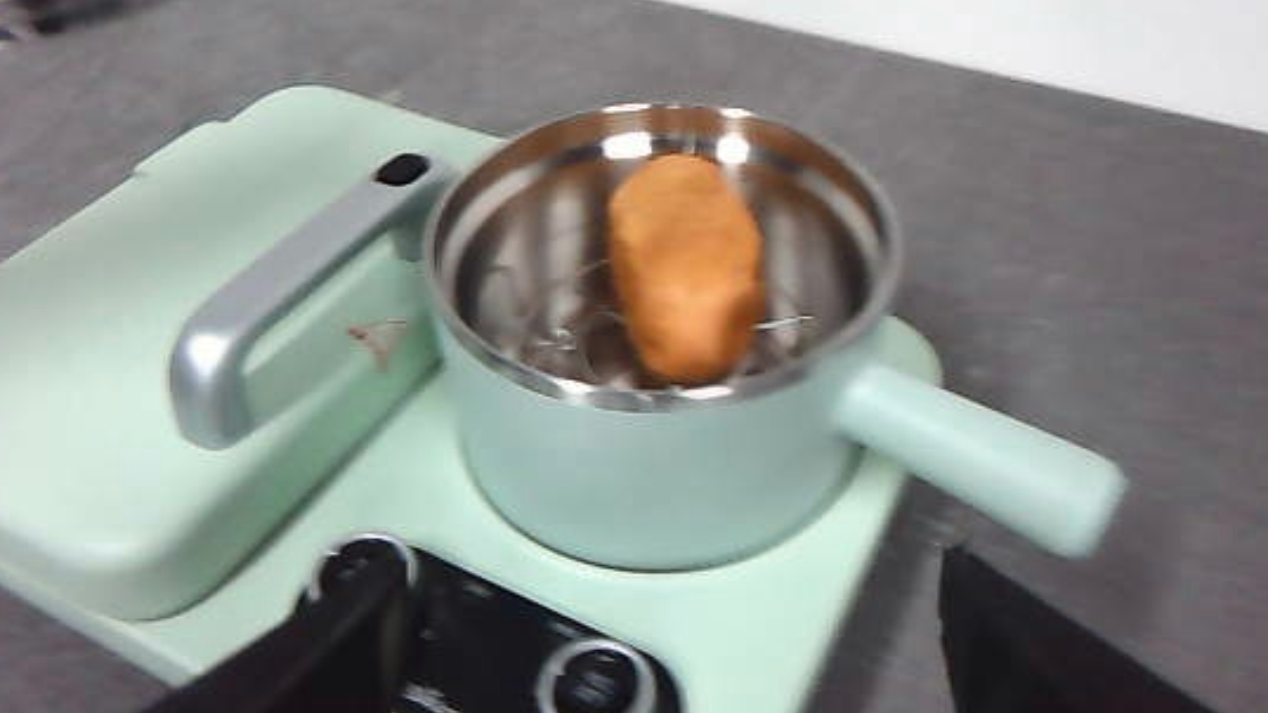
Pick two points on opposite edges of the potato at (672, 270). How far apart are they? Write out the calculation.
Actual span ≈ 5.3 cm
Edge pixels: (611, 274), (762, 265)
Span in pixels = √((762 - 611)² + (274 - 265)²) = 151 px
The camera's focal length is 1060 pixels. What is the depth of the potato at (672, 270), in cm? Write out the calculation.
Depth = focal length × actual span / span in pixels = 1060 × 5.3 / 151 = 37.2 cm
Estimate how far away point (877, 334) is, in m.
0.332
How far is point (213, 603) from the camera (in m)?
0.345
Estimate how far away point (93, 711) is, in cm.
37.9
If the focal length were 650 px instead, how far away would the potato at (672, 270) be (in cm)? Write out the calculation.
Depth = focal length × actual span / span in pixels = 650 × 5.3 / 151 = 22.8 cm
